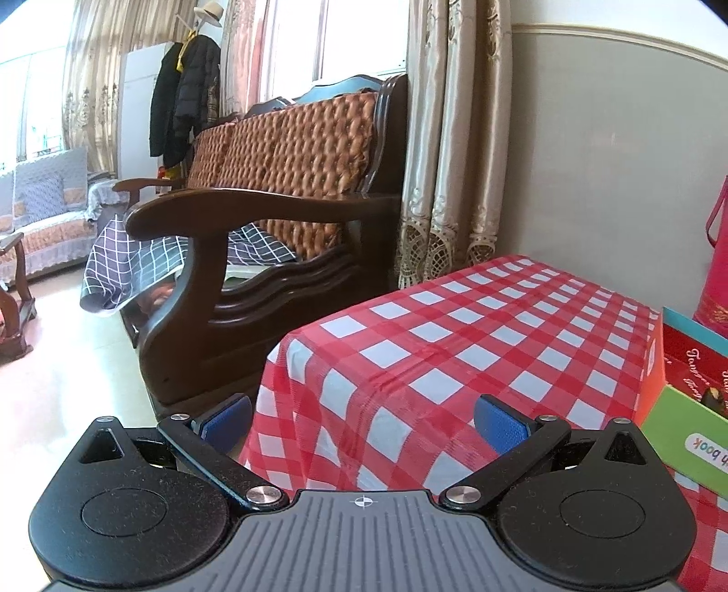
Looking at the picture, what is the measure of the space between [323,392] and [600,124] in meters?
0.695

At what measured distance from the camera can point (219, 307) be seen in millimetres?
582

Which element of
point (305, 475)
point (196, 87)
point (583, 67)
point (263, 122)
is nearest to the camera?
point (305, 475)

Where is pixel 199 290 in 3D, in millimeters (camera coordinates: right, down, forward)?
(-281, -41, 534)

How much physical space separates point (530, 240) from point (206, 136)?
1.756 m

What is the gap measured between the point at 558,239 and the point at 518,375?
48.8 centimetres

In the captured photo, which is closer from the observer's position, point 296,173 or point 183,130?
point 296,173

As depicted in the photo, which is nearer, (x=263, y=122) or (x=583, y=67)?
(x=583, y=67)

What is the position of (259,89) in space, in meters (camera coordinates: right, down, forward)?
(-0.562, -1.216, 1.482)

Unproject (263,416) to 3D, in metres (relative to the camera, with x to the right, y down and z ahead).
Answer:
(-0.107, 0.109, 0.342)

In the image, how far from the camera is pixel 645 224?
46.2 cm

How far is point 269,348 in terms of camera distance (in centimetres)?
65.8

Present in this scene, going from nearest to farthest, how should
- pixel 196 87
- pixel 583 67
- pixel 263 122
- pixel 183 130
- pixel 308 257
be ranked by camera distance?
pixel 583 67, pixel 308 257, pixel 263 122, pixel 196 87, pixel 183 130

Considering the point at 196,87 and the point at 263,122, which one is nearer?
the point at 263,122

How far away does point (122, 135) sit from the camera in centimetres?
194.7

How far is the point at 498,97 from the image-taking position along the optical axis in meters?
0.542

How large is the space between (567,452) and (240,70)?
6.591 feet

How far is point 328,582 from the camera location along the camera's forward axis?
3.9 centimetres

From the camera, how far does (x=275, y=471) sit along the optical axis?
0.348 meters

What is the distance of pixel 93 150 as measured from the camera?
2081 millimetres

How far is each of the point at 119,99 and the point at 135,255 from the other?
94.95 inches

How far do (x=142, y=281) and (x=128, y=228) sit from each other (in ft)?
1.039

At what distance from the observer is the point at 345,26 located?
0.975 metres
